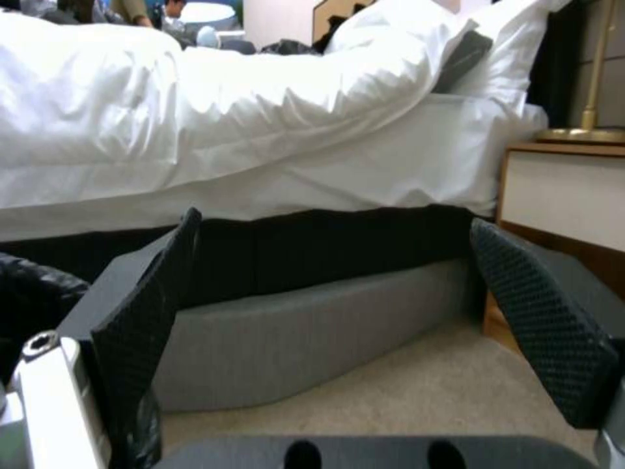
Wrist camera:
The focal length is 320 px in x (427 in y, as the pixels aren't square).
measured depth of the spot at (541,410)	0.66 m
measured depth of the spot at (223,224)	0.60 m
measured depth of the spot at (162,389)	0.62 m
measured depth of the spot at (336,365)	0.74 m
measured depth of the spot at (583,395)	0.08 m
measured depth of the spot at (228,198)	0.57 m
